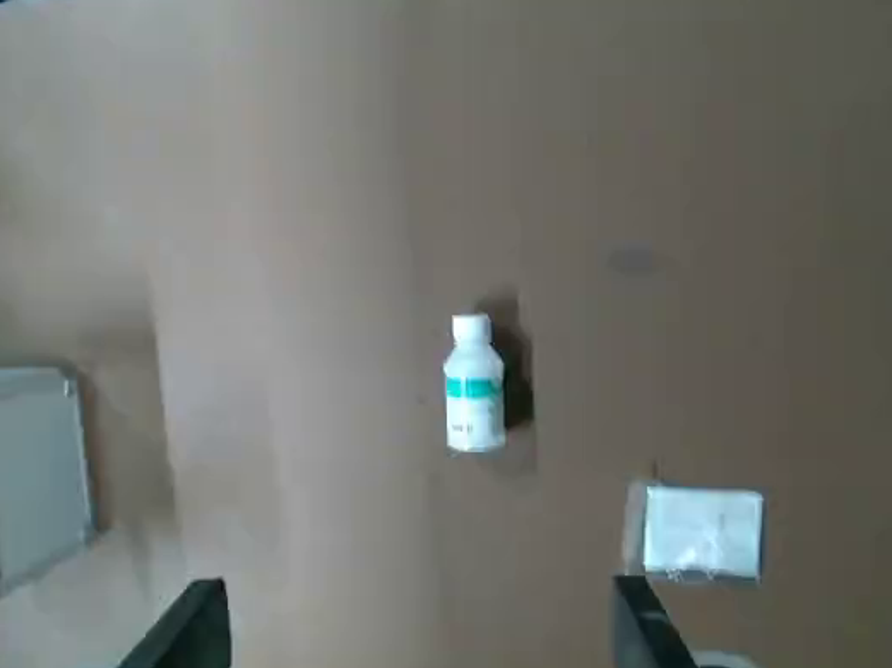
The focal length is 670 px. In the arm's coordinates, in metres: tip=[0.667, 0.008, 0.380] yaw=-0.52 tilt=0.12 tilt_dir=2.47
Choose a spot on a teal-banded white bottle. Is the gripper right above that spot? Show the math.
Teal-banded white bottle: pixel (473, 393)
Going straight down, the gripper lands at: (510, 374)
Gap right in the image: about -0.024 m
Gap up in the image: about -0.008 m
Image right, in the arm's axes = (cos(yaw), sin(yaw)) = (cos(-0.52), sin(-0.52)) = (0.868, -0.497)
Image up, in the arm's axes = (-sin(yaw), cos(yaw)) = (0.497, 0.868)
Move = gap right * image right + gap up * image up = -0.024 * (0.868, -0.497) + (-0.008) * (0.497, 0.868) = (-0.025, 0.005) m
Target = tip + move = (0.667, 0.008) + (-0.025, 0.005) = (0.642, 0.013) m
Distance to move = sqrt((-0.025)^2 + 0.005^2) = 0.025 m
Lined up (within 0.02 m)? 0.025 >= 0.02, so no
